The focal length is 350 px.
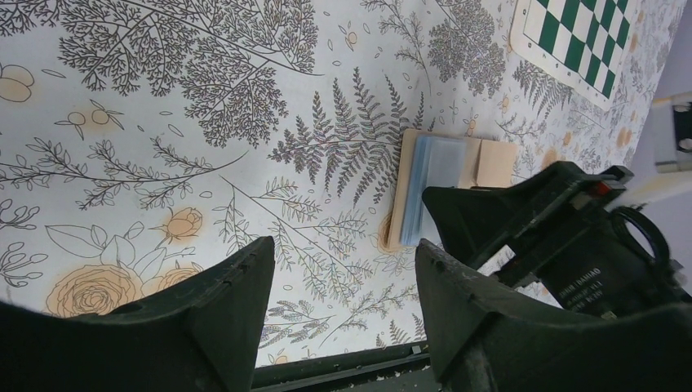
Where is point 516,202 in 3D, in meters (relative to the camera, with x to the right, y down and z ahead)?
(0.105, 0.001, 0.218)

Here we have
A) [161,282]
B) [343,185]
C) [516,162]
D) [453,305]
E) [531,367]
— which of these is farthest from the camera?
[516,162]

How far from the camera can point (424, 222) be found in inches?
12.30

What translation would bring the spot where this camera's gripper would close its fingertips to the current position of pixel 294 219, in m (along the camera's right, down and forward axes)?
(-0.034, -0.005, 0.094)

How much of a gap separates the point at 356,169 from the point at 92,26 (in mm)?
172

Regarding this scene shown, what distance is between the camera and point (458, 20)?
29.6 cm

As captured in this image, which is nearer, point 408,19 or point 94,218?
point 94,218

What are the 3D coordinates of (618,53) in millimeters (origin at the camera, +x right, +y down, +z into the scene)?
(411, -222, 526)

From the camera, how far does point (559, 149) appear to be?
1.572 ft

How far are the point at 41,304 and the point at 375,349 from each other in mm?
258

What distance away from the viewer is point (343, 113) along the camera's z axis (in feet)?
0.812

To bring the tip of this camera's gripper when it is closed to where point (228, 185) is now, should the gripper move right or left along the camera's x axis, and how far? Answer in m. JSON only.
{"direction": "left", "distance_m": 0.069}

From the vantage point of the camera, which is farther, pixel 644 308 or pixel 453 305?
pixel 644 308

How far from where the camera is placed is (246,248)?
12.7cm

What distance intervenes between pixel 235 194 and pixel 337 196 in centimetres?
7.7

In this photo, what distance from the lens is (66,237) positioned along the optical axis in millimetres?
166

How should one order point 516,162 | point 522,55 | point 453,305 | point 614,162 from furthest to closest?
point 614,162 → point 516,162 → point 522,55 → point 453,305

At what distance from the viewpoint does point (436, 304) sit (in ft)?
0.357

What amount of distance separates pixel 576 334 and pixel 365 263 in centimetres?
25.4

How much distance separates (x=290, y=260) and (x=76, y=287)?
0.121 m

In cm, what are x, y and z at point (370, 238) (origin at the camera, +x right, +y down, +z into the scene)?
(1.9, 3.3, 29.3)

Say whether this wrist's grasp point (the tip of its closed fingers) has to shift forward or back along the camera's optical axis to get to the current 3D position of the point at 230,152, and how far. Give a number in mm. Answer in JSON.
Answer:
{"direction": "forward", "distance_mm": 55}

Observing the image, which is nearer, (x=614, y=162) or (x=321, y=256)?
(x=321, y=256)

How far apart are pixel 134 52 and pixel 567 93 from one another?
49.1 cm

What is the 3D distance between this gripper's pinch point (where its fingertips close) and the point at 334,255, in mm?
126

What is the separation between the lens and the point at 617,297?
0.633ft

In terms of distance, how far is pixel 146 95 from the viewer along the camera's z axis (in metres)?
0.172
